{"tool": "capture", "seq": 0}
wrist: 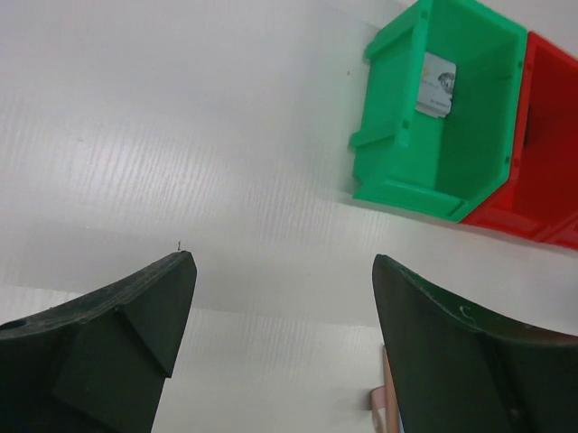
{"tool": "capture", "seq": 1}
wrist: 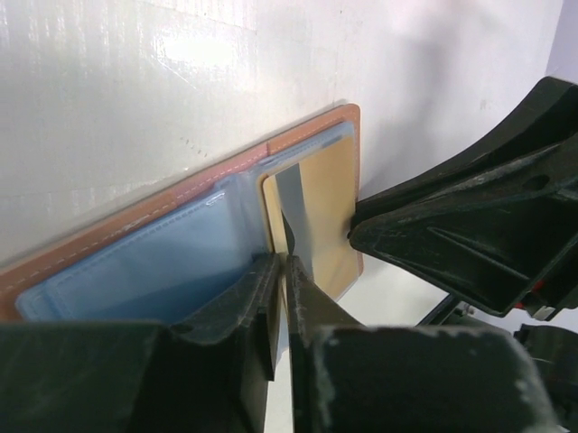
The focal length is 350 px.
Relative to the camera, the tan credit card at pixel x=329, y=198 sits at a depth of 17 centimetres.
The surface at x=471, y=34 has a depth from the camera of 27 centimetres.
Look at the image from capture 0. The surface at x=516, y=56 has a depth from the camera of 31 centimetres.
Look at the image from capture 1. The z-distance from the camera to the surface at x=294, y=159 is 14 centimetres.
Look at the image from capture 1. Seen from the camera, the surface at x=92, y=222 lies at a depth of 10 centimetres.
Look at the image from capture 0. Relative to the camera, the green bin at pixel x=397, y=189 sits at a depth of 30 centimetres.
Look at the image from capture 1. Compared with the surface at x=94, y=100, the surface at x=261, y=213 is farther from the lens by 5 centimetres.
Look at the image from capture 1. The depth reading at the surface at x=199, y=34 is 11 centimetres.
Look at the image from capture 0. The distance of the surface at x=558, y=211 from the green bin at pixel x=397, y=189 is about 20 centimetres.
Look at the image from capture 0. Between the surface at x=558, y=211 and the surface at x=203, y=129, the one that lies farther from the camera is the surface at x=558, y=211.
